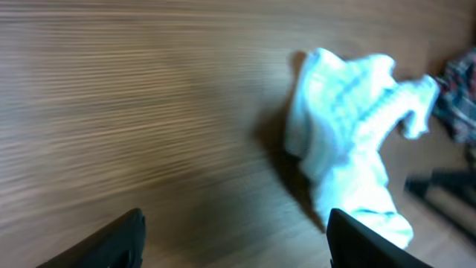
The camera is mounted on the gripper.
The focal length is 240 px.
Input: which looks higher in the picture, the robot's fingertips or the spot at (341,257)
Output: The robot's fingertips.
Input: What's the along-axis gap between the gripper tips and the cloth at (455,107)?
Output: About 23.7 centimetres.
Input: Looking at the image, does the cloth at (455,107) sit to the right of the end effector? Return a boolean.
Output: True
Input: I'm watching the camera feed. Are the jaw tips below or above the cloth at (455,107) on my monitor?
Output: Below.
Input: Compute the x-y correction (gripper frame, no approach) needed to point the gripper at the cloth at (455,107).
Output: Right 29.5 centimetres; down 3.8 centimetres.
